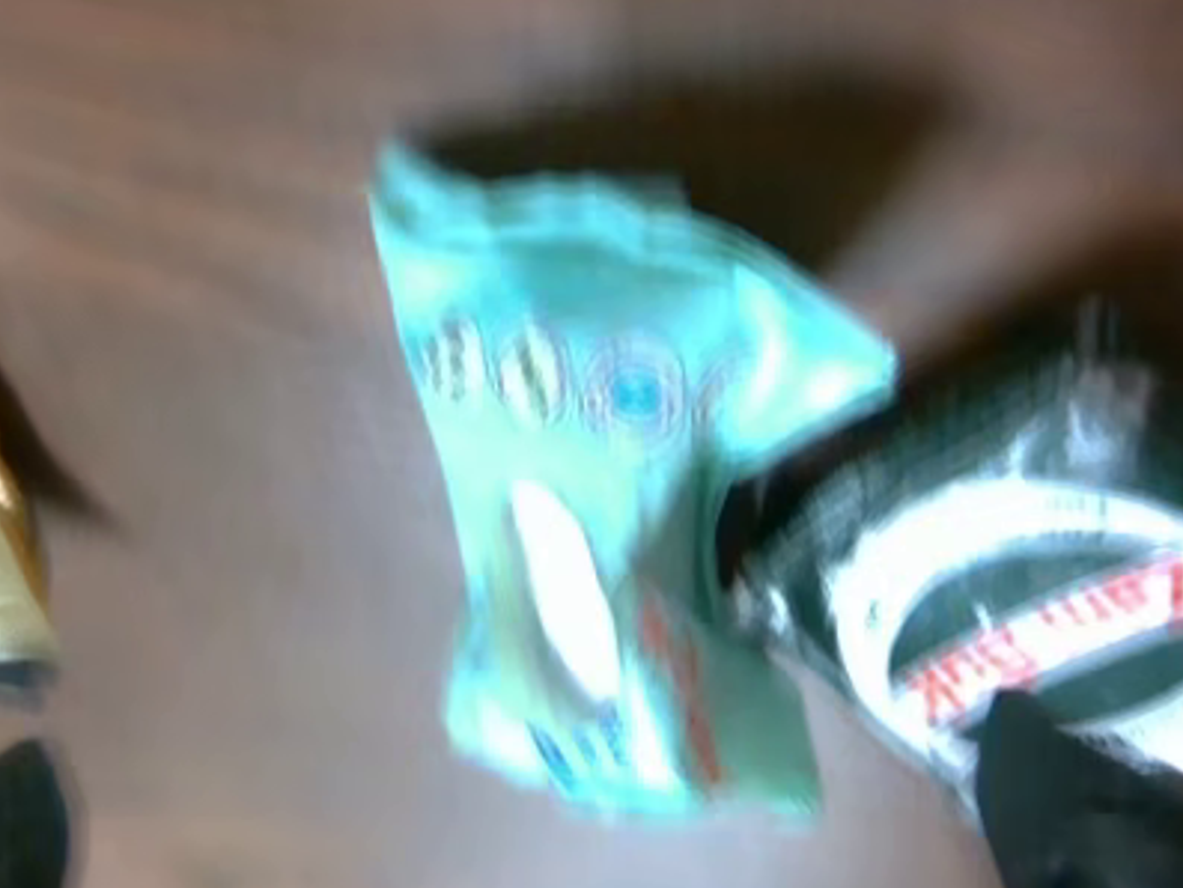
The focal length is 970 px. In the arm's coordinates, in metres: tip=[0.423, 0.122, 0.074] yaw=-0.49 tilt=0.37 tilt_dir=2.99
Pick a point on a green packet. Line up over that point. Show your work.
Green packet: pixel (630, 353)
Spot straight below the gripper: (613, 517)
Offset right in the image ~ 0.000 m
Offset up in the image ~ 0.024 m
Image right, in the arm's axes = (cos(yaw), sin(yaw)) = (cos(-0.49), sin(-0.49)) = (0.882, -0.471)
Image up, in the arm's axes = (-sin(yaw), cos(yaw)) = (0.471, 0.882)
Move = offset right * image right + offset up * image up = 0.000 * (0.882, -0.471) + 0.024 * (0.471, 0.882) = (0.011, 0.021) m
Target = tip + move = (0.423, 0.122) + (0.011, 0.021) = (0.434, 0.143) m
Length of the move = sqrt(0.011**2 + 0.021**2) = 0.024 m
Lined up before moving (within 0.02 m)? 0.024 >= 0.02, so no
